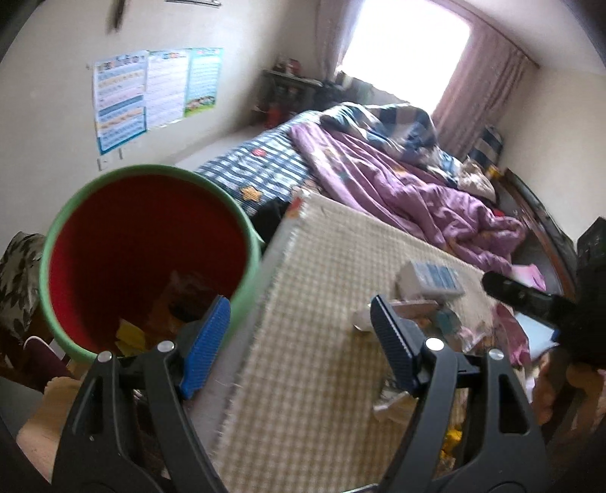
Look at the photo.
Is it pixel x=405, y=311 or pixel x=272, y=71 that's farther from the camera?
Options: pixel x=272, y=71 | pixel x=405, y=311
pixel x=272, y=71
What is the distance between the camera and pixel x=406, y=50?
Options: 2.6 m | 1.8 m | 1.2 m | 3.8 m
1.8 m
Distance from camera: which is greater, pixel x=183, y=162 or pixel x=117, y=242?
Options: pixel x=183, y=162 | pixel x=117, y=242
pixel x=183, y=162
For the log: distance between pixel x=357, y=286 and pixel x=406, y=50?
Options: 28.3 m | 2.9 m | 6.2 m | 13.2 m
2.9 m
